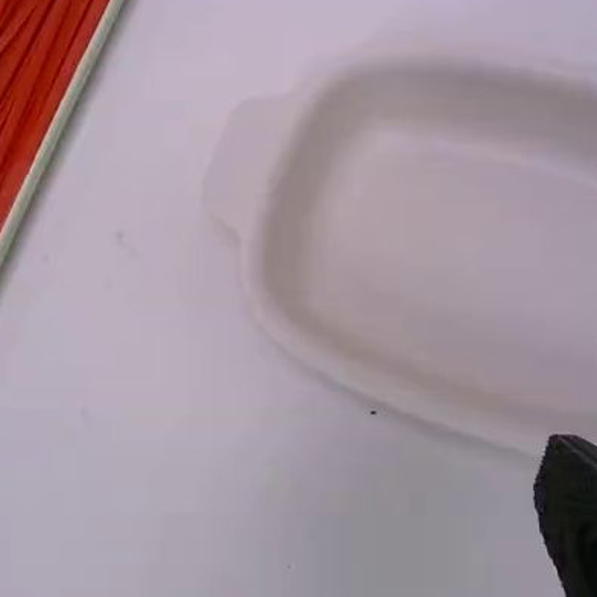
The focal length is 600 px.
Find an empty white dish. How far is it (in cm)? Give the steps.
Location: (495, 249)
Endpoints: (472, 64), (472, 433)
Apparent span = 433 - 64 = 369 px
Actual span ≈ 14.6 cm
Distance from the camera = focal length · actual span / apparent span = 600 · 14.6 / 369 = 23.7 cm
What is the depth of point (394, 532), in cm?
23.5
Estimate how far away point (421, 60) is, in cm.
24.8
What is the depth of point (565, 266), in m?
0.248
